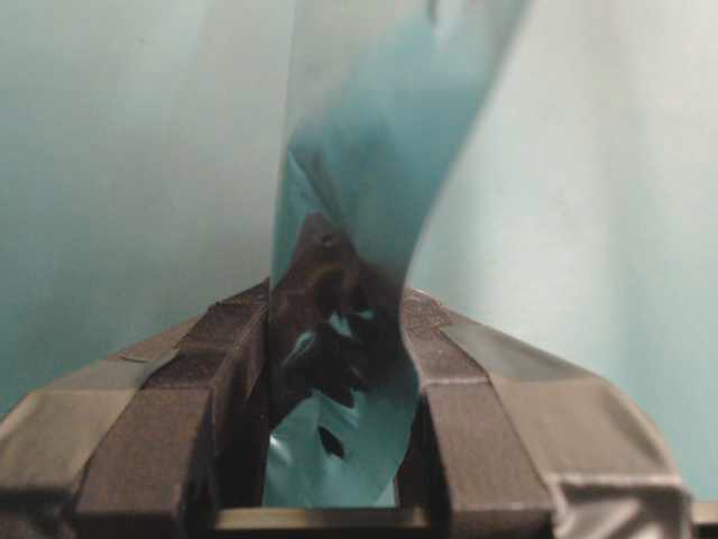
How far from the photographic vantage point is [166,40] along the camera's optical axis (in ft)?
0.659

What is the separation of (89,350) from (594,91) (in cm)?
15.9

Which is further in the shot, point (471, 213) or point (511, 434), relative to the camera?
point (471, 213)

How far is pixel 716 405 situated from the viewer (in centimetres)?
16.6

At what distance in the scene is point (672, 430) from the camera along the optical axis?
0.162 m

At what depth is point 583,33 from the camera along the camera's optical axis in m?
0.227

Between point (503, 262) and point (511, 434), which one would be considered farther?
point (503, 262)

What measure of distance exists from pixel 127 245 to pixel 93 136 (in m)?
0.034

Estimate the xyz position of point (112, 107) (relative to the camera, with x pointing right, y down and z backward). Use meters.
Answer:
(-0.061, -0.041, -0.186)

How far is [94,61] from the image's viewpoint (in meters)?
0.194

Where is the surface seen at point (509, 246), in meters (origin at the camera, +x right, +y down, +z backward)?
(0.041, -0.005, -0.181)

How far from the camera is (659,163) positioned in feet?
0.663

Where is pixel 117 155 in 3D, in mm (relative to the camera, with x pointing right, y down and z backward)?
(-57, -27, -179)

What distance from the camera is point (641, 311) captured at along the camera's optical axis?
6.95 inches

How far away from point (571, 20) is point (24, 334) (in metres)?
0.186

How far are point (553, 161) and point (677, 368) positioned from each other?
0.210ft

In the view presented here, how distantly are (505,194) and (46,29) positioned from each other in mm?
135

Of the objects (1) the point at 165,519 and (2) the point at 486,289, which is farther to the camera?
(2) the point at 486,289

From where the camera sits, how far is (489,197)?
7.42 inches

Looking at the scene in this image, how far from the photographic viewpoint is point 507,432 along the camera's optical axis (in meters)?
0.073

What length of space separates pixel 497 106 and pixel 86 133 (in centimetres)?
11.3
